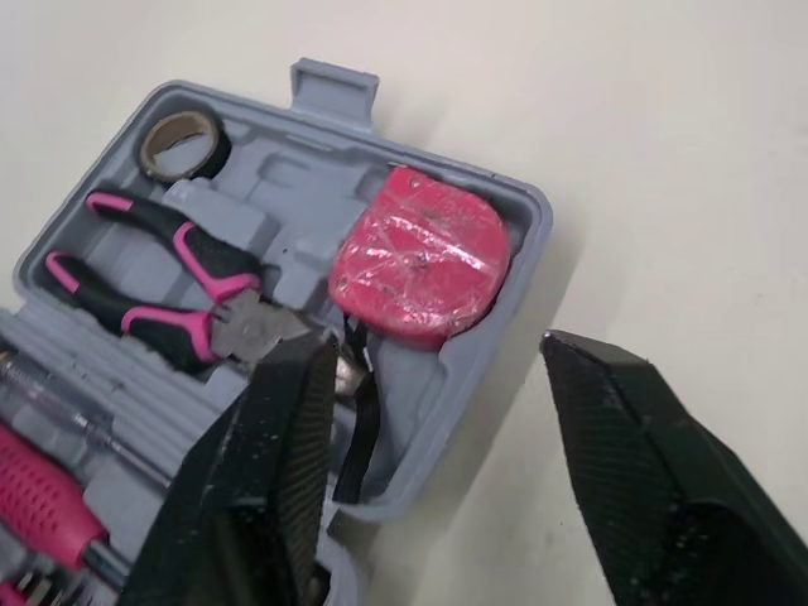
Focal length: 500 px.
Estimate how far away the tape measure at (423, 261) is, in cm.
18.1
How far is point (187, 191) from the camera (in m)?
0.21
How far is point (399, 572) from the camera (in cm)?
14.9
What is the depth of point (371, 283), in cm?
17.4
